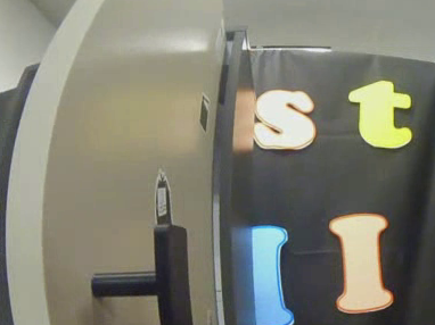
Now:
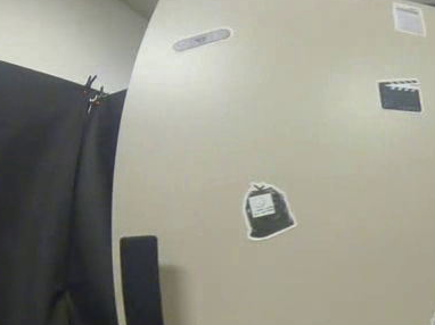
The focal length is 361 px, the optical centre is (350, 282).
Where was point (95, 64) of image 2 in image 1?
out of view
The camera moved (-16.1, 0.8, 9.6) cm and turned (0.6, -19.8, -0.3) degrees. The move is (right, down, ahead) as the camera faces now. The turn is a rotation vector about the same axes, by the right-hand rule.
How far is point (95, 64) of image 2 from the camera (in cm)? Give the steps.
Match in image 1: out of view, so can't triangulate
Estimated depth ≈ 124.8 cm
